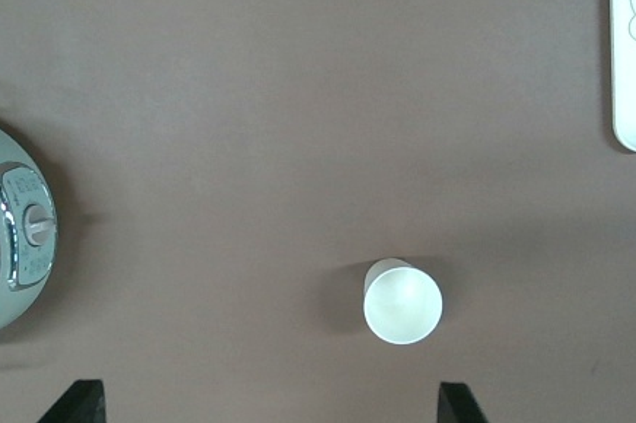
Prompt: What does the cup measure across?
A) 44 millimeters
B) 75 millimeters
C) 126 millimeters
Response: B) 75 millimeters

